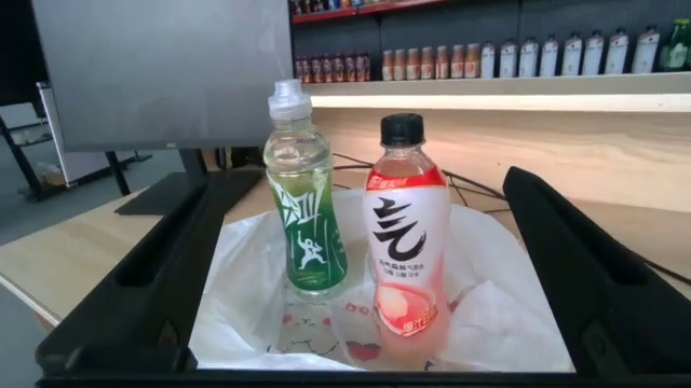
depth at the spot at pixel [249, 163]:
81 centimetres
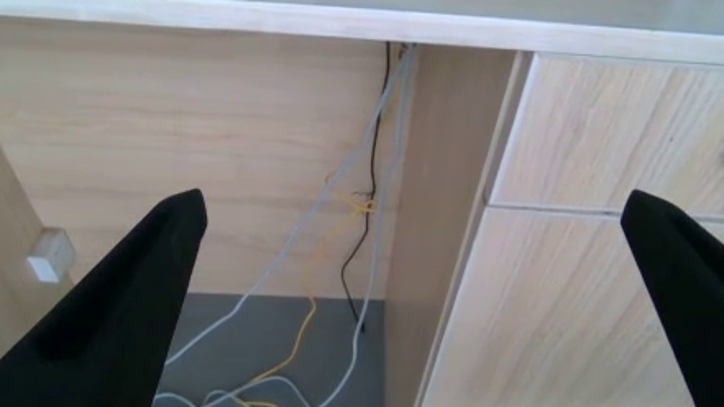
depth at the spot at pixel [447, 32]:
32 centimetres
